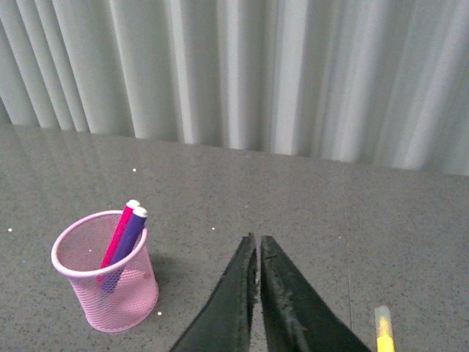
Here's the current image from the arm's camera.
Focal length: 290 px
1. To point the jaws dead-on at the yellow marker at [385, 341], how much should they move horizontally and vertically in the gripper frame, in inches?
5 in to the right and 8 in down
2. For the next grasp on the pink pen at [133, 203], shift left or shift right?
left
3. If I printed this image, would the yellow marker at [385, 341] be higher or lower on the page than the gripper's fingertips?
lower
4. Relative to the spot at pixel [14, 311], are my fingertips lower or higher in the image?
higher
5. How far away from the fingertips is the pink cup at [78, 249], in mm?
roughly 266 mm
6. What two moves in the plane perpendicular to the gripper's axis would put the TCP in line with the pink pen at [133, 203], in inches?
4 in to the left and 4 in down
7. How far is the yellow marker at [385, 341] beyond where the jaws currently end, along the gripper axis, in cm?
roughly 9 cm
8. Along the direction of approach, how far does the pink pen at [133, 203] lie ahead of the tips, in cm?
roughly 17 cm
